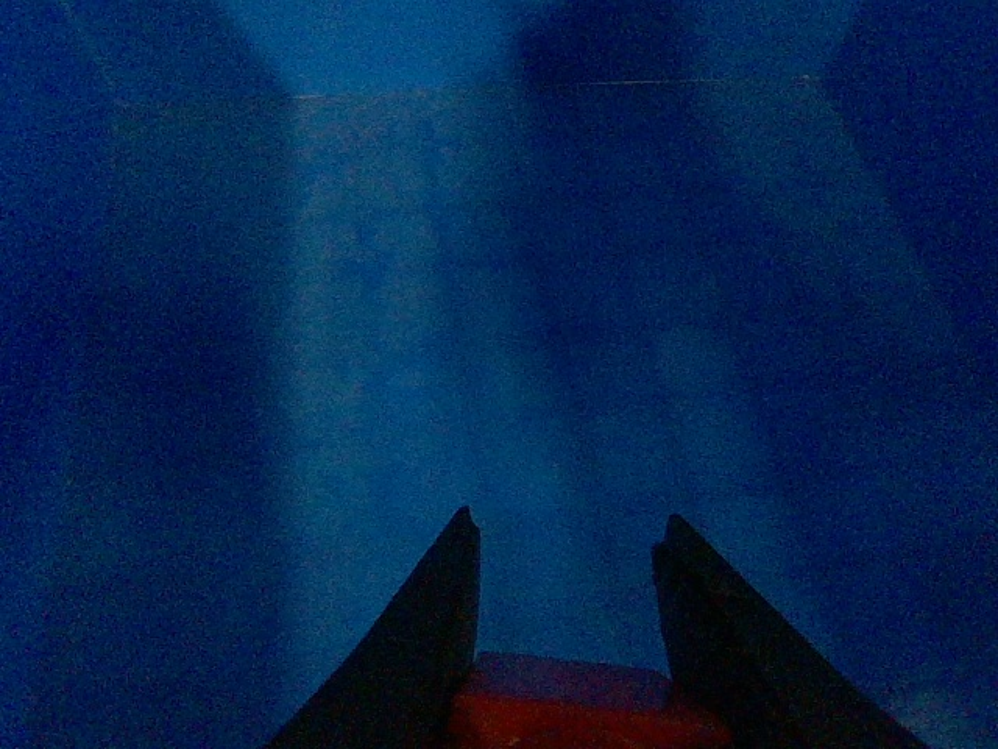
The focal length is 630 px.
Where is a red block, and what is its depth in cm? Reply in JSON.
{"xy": [518, 701], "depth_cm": 7.0}
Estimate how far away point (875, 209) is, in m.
0.274
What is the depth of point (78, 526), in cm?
18.9
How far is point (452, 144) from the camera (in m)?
0.283
